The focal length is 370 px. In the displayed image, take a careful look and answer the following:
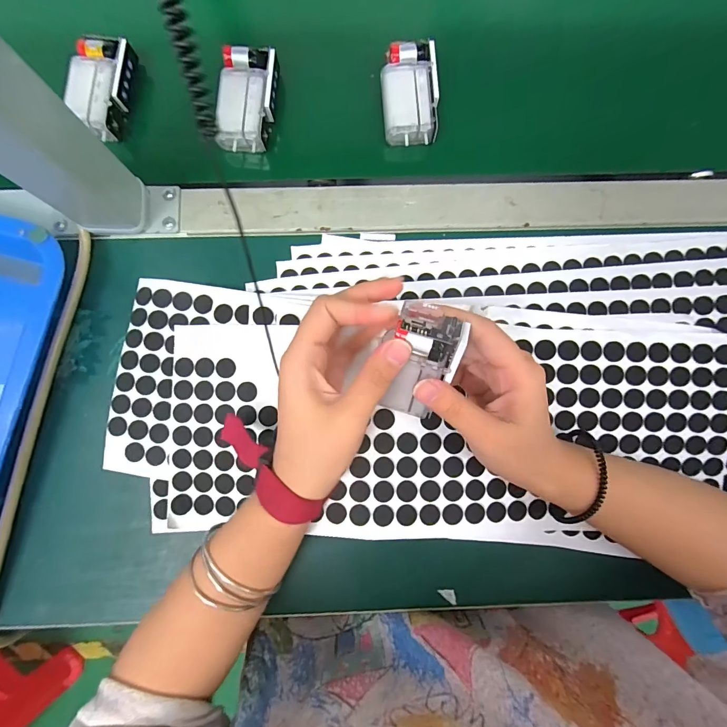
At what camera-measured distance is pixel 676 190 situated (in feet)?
0.998

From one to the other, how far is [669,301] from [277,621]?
40.0 cm

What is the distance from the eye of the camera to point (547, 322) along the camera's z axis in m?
0.276

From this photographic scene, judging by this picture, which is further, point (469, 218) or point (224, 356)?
point (469, 218)

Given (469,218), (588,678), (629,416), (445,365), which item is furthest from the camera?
(469,218)

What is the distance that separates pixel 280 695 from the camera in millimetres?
243

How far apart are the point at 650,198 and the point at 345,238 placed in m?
0.257

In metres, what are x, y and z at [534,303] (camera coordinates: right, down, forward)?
(0.133, -0.047, 0.285)

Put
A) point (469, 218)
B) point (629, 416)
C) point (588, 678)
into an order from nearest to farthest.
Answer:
1. point (588, 678)
2. point (629, 416)
3. point (469, 218)

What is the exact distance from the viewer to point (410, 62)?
294 millimetres

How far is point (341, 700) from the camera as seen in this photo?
225 mm

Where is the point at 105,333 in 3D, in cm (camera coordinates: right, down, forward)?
(-20.5, -2.4, 29.1)

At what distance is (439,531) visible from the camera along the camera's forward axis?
0.861 feet

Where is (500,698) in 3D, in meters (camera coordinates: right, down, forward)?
(0.074, 0.181, 0.198)

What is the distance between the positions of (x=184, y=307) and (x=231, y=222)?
3.11 inches

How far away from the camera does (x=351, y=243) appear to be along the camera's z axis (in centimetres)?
29.8

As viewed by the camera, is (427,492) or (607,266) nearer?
(427,492)

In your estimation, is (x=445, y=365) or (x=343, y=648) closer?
(x=445, y=365)

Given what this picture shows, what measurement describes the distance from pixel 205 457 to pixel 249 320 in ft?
0.351

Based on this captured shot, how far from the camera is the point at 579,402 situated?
0.880ft

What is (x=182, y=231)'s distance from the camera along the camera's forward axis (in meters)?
0.297

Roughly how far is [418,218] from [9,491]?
1.244ft

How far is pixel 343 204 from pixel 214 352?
0.517 feet
